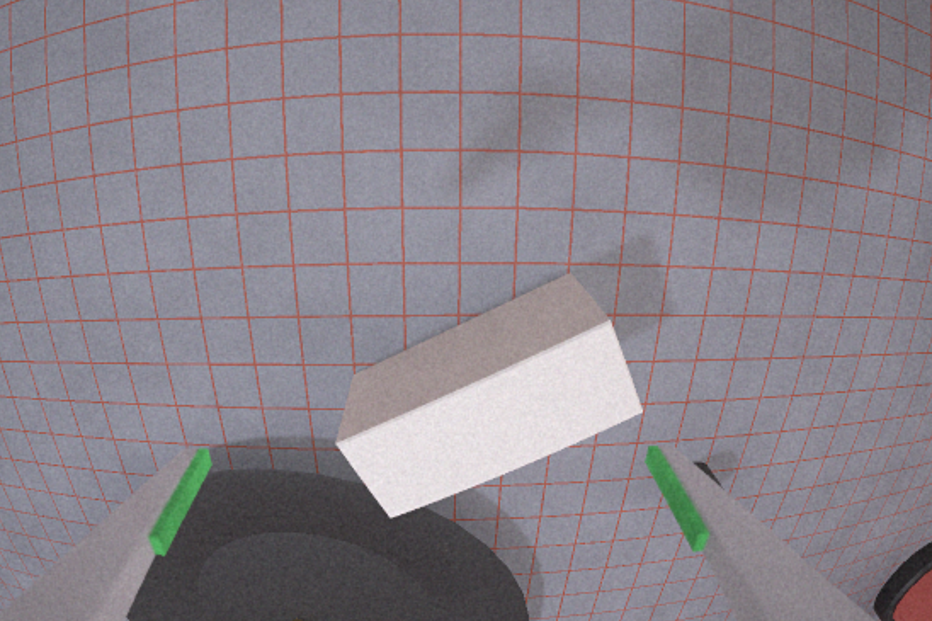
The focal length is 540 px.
Question: how do i move the hand so it points straight at the plate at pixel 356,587, left/right and up/down
I need it in inches. Number only. Use signs: + is right and up.
Answer: -2, -6

Question: how do i move the hand so it points straight at the spot at pixel 446,80, left/right and up/down
I need it in inches. Number only. Count right and up as positive.
Answer: 0, 3

Question: Are my finger tips less than 1 inch off from the block at pixel 487,397?
Answer: No.

